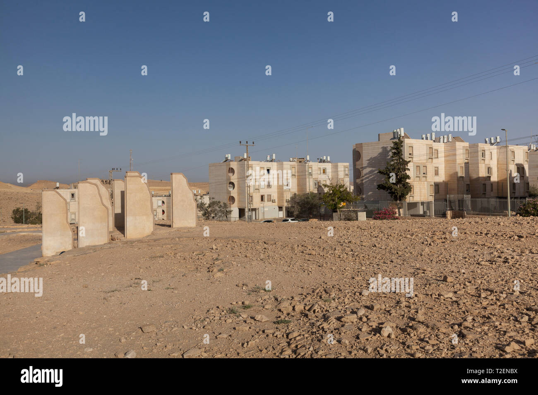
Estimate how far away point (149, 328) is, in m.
7.328
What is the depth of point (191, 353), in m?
6.090
